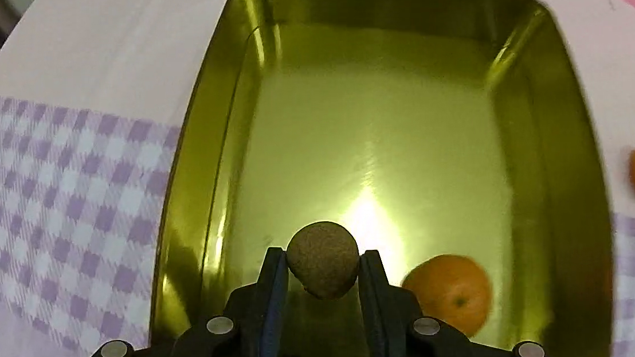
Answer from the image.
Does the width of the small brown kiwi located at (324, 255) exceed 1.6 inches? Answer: No.
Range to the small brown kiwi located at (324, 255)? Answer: Roughly 4.4 inches.
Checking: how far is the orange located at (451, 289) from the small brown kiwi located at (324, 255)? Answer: It's about 2.1 inches.
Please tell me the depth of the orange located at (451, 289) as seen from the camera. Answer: Maybe 4.8 inches.
